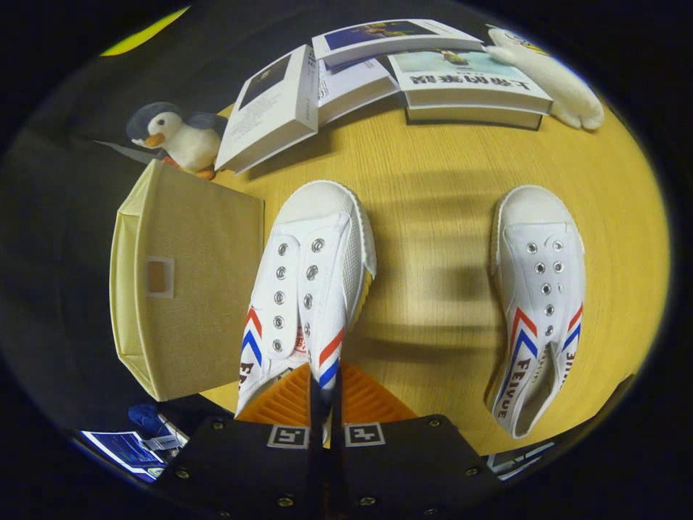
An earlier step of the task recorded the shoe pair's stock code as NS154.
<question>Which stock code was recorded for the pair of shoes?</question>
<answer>NS154</answer>
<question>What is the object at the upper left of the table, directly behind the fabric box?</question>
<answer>A plush penguin</answer>
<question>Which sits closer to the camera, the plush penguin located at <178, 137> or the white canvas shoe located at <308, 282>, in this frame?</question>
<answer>the white canvas shoe</answer>
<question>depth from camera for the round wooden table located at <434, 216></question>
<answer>approximately 22.5 centimeters</answer>
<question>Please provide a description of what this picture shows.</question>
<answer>A gripper with orange fingers is positioned at a white shoe on a wooden table, which also holds a second matching shoe, a fabric box, several books and plush toys.</answer>
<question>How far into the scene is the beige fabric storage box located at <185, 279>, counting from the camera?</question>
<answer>approximately 19.2 centimeters</answer>
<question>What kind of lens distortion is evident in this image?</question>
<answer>Fisheye distortion with dark edges</answer>
